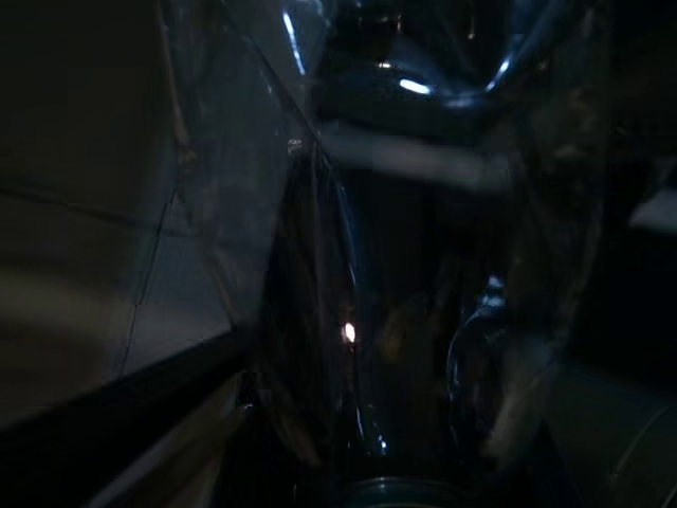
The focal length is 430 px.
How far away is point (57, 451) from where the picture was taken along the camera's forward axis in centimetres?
7.8

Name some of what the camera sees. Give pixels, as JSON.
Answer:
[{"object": "crumpled clear plastic bottle", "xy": [423, 243]}]
